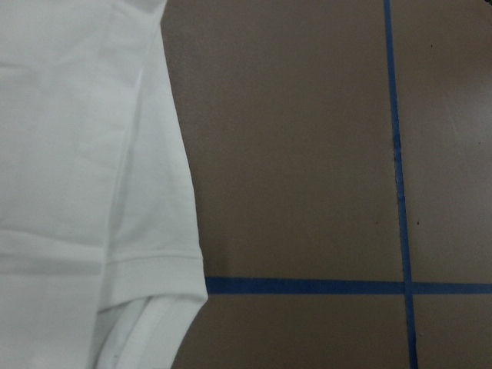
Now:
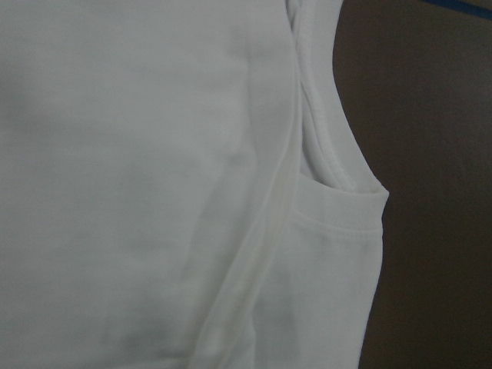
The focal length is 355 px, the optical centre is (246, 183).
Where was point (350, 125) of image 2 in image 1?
out of view
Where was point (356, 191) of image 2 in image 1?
out of view
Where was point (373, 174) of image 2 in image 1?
out of view
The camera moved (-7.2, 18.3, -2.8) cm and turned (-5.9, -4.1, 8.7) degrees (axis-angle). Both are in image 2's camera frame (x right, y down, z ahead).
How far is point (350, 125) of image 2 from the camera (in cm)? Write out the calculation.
In image 1: out of view, so can't triangulate
Depth by eye ≈ 21.8 cm
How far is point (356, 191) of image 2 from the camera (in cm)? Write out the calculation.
In image 1: out of view, so can't triangulate
Depth by eye ≈ 20.6 cm
